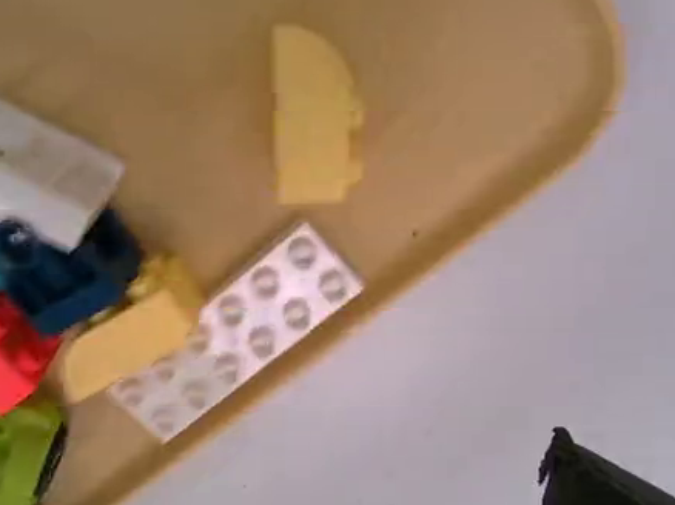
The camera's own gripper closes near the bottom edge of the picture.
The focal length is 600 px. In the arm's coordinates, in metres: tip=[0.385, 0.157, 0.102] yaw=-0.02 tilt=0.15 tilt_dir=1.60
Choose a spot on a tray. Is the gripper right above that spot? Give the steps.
Tray: at (475, 60)
Where the gripper would land: (253, 260)
Gap right in the picture ≈ 0.070 m
Gap up in the picture ≈ 0.065 m
Picture right, in the arm's axes = (cos(yaw), sin(yaw)) = (cos(-0.02), sin(-0.02)) = (1.000, -0.020)
Picture up, in the arm's axes = (-sin(yaw), cos(yaw)) = (0.020, 1.000)
Move = gap right × picture right + gap up × picture up = 0.070 × (1.000, -0.020) + 0.065 × (0.020, 1.000) = (0.071, 0.064) m
New position = tip + move = (0.385, 0.157) + (0.071, 0.064) = (0.456, 0.221) m
Length of the move = √(0.071² + 0.064²) = 0.096 m
Lined up (within 0.02 m)? 0.096 ≥ 0.02, so no
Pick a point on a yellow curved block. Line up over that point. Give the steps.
Yellow curved block: at (313, 122)
Where the gripper would land: (253, 260)
Gap right in the picture ≈ 0.017 m
Gap up in the picture ≈ 0.048 m
Picture right, in the arm's axes = (cos(yaw), sin(yaw)) = (cos(-0.02), sin(-0.02)) = (1.000, -0.020)
Picture up, in the arm's axes = (-sin(yaw), cos(yaw)) = (0.020, 1.000)
Move = gap right × picture right + gap up × picture up = 0.017 × (1.000, -0.020) + 0.048 × (0.020, 1.000) = (0.018, 0.048) m
New position = tip + move = (0.385, 0.157) + (0.018, 0.048) = (0.403, 0.205) m
Length of the move = √(0.018² + 0.048²) = 0.051 m
Lined up before moving (within 0.02 m)? 0.051 ≥ 0.02, so no
